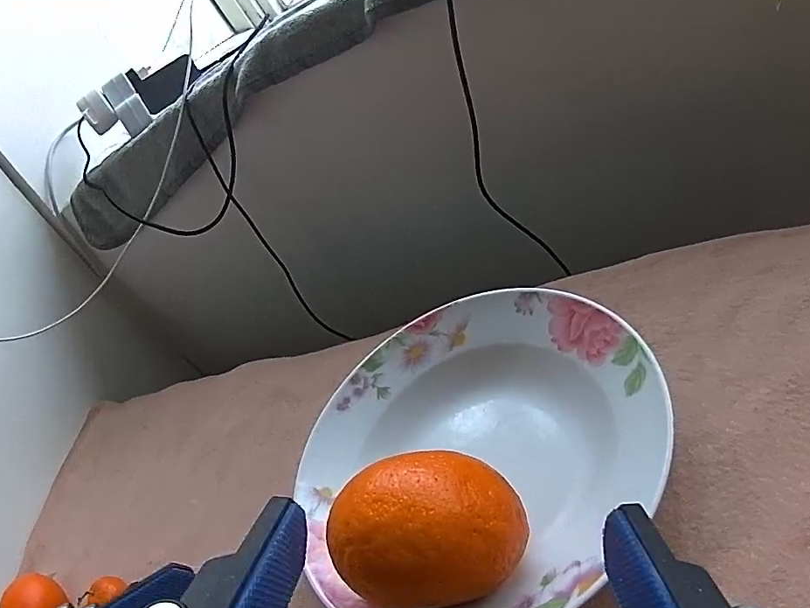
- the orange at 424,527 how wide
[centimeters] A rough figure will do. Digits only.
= 7
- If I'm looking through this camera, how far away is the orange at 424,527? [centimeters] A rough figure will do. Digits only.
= 16
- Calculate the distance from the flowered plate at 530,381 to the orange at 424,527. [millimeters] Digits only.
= 118
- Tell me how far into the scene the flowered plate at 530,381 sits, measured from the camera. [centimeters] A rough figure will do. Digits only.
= 26
